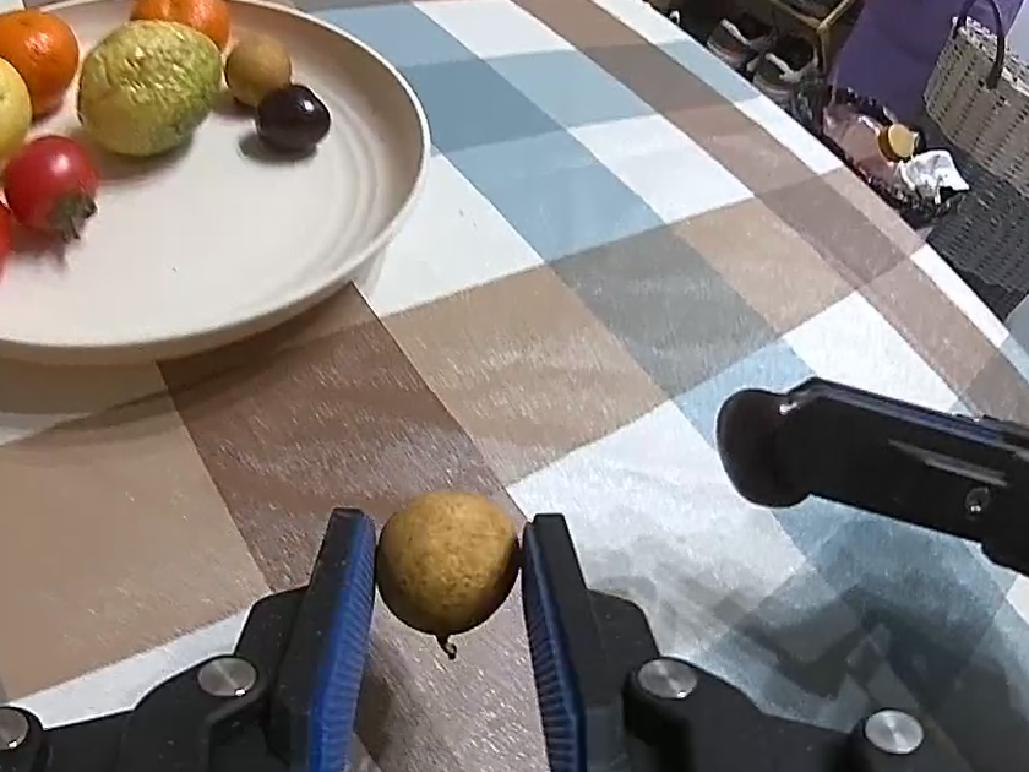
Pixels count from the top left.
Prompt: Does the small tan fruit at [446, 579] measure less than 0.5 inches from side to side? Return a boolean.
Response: false

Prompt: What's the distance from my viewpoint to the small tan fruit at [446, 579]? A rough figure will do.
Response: 5 inches

